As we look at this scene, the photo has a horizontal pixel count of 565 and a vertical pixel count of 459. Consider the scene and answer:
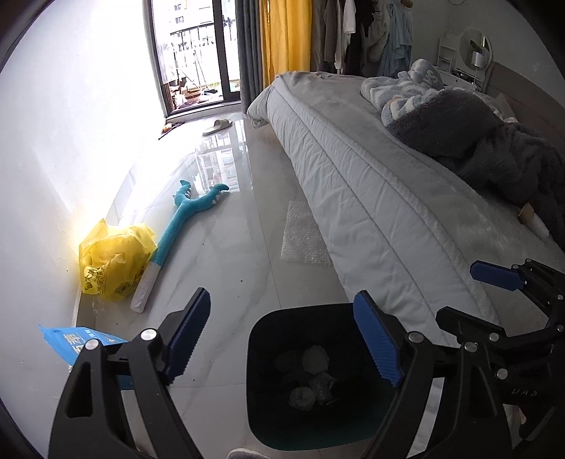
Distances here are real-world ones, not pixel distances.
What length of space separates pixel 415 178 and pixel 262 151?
41.11 inches

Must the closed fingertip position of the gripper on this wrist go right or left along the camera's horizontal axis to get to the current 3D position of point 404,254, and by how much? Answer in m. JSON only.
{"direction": "right", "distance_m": 0.164}

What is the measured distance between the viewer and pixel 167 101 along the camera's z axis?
1.617 meters

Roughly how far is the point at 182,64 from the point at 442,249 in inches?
123.16

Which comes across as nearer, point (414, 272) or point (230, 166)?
point (414, 272)

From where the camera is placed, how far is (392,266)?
10.66 inches

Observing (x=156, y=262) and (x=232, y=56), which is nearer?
(x=156, y=262)

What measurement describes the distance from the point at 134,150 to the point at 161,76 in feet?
3.202

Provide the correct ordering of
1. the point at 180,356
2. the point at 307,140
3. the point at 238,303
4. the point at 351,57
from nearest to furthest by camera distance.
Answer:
the point at 180,356, the point at 307,140, the point at 238,303, the point at 351,57

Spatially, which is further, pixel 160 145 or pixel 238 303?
pixel 160 145

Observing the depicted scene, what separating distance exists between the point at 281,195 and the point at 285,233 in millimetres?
212

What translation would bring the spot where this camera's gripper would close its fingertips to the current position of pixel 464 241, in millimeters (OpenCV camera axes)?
(218, -26, 59)

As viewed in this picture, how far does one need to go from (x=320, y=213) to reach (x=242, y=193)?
532 millimetres

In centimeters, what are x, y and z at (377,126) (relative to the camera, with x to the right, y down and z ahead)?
(20.0, -22.2, 38.1)

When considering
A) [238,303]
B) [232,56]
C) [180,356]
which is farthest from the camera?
[232,56]

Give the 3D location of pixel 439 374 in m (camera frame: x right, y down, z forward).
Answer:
(0.066, 0.058, 0.057)

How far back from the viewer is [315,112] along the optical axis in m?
0.497

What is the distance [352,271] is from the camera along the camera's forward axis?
381mm

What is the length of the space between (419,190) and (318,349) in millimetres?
432

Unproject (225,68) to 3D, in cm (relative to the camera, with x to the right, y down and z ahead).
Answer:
(-51.5, -152.6, 153.0)

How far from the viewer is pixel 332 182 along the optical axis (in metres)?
0.421

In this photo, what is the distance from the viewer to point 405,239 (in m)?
0.254

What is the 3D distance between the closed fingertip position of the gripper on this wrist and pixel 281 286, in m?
0.532

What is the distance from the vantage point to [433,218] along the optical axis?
22.2cm

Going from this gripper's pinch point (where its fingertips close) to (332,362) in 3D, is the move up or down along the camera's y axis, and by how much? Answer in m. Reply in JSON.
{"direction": "down", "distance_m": 0.291}

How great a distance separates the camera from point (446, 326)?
0.341 ft

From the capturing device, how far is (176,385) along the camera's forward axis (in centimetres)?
44.1
